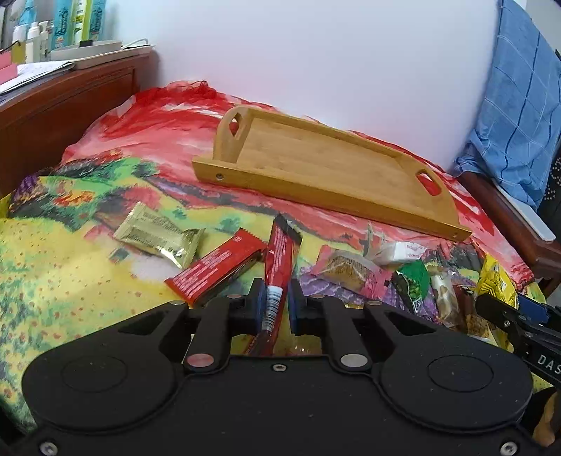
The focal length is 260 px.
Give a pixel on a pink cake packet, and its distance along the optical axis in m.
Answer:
[351,270], 0.203 m

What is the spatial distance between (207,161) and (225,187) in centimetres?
3.4

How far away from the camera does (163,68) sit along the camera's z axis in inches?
22.49

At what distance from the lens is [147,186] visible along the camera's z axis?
254 millimetres

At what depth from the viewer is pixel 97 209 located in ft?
0.694

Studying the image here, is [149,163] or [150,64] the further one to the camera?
[150,64]

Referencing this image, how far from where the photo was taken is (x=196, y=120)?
0.417 meters

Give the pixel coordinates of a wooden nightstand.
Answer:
(67, 105)

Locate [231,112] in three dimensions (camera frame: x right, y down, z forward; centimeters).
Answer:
(-6.8, -15.8, 35.5)

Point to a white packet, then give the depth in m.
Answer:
(400, 251), 0.216 m

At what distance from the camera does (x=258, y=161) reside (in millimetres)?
321

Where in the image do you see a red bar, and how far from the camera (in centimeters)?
(217,268), 18.0 centimeters

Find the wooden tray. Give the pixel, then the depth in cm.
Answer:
[316,165], 35.7 cm

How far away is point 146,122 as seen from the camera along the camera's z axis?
39.1cm

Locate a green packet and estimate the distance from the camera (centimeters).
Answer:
(412,284), 20.7 centimeters

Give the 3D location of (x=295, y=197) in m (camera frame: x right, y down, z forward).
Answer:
(0.018, -0.025, 0.280)

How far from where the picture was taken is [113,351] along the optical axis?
5.4 cm

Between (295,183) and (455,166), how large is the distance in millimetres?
687

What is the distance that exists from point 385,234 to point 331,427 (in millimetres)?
272

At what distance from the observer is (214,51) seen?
553 mm

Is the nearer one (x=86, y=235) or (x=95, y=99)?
(x=86, y=235)

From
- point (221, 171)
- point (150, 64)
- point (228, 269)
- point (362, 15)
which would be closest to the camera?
point (228, 269)

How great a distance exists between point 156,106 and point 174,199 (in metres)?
0.346
